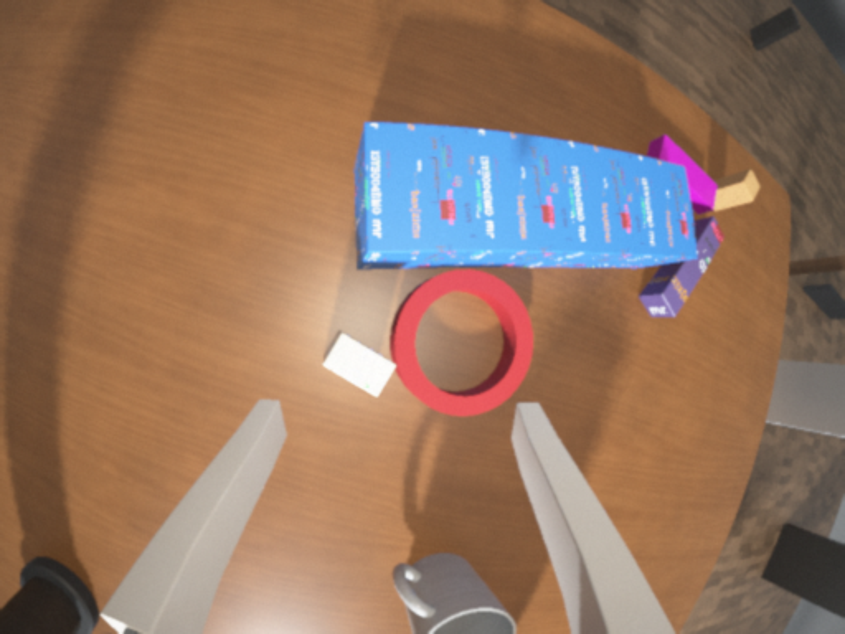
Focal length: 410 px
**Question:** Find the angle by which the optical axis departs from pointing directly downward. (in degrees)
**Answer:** about 13°

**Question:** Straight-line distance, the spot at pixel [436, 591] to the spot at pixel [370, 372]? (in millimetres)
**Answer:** about 175 millimeters

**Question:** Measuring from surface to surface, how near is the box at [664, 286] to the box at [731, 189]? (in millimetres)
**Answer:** about 49 millimeters

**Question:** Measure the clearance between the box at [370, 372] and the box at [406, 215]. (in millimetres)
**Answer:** about 44 millimeters

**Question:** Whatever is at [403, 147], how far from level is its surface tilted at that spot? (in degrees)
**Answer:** about 0°

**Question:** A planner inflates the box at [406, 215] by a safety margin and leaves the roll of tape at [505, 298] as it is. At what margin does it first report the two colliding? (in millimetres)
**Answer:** about 4 millimeters

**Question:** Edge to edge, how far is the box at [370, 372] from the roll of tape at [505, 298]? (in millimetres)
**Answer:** about 7 millimeters

